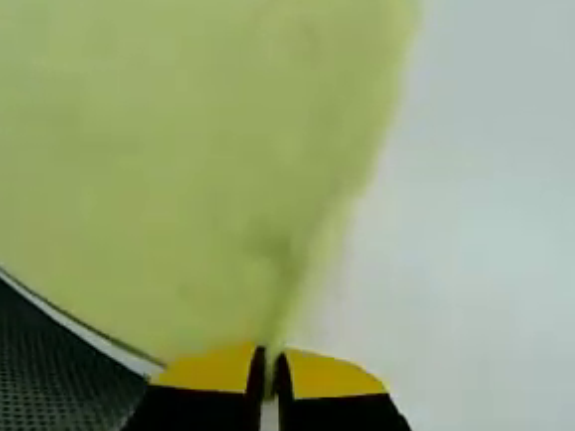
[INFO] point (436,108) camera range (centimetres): 16.4
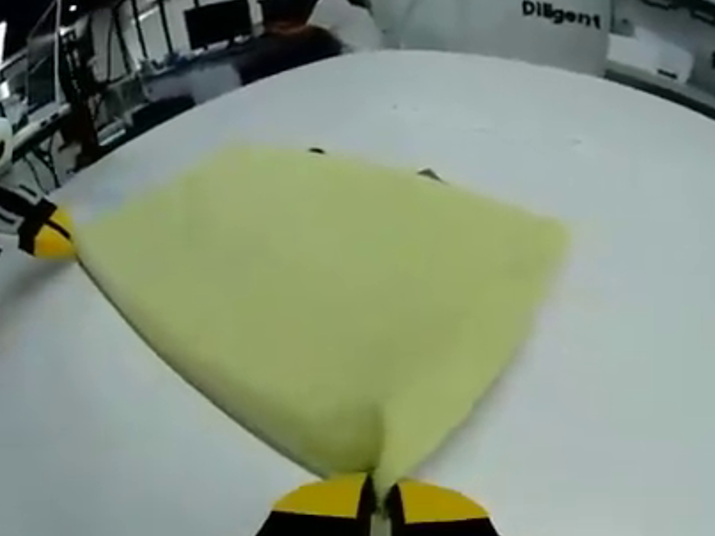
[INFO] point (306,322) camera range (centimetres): 18.1
